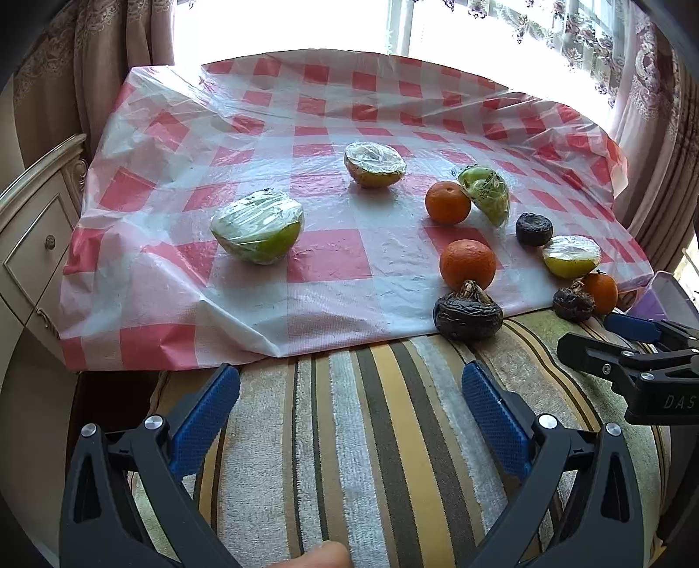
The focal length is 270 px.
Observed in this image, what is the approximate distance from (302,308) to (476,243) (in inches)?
4.69

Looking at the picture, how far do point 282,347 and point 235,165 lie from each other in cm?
27.3

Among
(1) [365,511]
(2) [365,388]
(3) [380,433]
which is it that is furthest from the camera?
(2) [365,388]

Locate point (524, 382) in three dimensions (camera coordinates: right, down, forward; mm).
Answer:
(85, 45, 107)

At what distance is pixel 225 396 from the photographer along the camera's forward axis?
0.091 metres

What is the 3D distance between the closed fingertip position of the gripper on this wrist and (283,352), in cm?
3.7

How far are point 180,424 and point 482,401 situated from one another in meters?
0.106

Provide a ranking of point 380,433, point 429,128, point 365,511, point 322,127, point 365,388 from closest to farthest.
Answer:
point 365,511
point 380,433
point 365,388
point 322,127
point 429,128

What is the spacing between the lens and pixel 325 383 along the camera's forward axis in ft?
0.404

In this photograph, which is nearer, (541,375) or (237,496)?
(237,496)

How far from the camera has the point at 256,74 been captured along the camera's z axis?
0.418 meters

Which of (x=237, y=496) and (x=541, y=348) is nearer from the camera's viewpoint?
(x=237, y=496)

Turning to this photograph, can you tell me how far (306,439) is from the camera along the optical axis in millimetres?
99

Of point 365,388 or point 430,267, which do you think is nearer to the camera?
point 365,388

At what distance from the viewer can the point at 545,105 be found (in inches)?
16.17

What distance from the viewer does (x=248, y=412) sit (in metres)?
0.110

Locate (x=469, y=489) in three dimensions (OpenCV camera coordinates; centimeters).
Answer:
(4.6, 7.7, 7.5)

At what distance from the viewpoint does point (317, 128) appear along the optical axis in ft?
1.384

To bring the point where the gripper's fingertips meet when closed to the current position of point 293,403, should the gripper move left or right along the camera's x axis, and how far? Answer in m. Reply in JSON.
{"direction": "left", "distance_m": 0.026}

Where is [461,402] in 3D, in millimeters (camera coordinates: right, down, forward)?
(50, 51, 106)

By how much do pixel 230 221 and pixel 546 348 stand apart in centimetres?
21.1

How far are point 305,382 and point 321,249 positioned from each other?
0.103m

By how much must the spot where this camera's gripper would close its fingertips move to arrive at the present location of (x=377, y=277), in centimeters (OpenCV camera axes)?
(1.8, -4.3, 4.8)

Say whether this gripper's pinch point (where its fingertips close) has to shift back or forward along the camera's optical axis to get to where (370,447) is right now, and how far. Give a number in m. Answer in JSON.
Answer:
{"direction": "back", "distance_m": 0.037}

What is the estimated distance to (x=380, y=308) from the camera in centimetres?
16.1

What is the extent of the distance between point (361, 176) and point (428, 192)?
0.066m

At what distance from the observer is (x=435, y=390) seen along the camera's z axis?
113mm
